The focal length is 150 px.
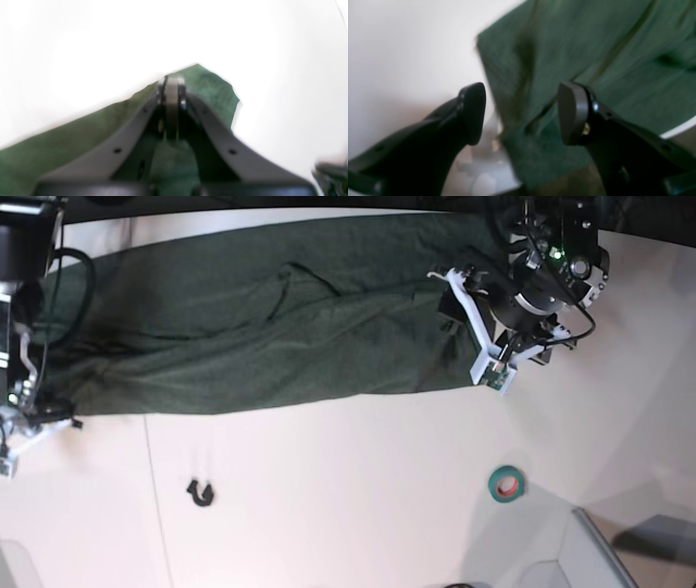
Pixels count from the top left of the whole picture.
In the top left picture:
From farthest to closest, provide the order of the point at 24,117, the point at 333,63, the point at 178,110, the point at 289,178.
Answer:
1. the point at 333,63
2. the point at 24,117
3. the point at 178,110
4. the point at 289,178

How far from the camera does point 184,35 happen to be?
188mm

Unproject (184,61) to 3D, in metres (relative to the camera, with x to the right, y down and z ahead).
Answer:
(0.013, -0.046, 0.187)

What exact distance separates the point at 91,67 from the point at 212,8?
0.554ft

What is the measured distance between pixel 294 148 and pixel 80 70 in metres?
0.304

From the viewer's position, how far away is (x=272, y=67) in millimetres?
210

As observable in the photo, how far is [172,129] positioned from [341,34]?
33.0cm

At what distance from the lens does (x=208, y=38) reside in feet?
0.635

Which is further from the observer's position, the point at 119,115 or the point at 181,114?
the point at 119,115

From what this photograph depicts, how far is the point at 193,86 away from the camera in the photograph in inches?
6.77

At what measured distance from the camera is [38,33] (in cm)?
15.9

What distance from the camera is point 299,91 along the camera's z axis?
0.719 ft

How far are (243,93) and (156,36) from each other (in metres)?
0.135

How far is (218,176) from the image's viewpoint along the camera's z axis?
61mm

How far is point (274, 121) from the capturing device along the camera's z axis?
0.691ft

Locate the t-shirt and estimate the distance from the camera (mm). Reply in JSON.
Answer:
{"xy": [214, 90], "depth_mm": 175}

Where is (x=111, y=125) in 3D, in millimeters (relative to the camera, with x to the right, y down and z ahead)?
(-64, 28, 151)

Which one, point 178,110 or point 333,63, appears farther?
point 333,63
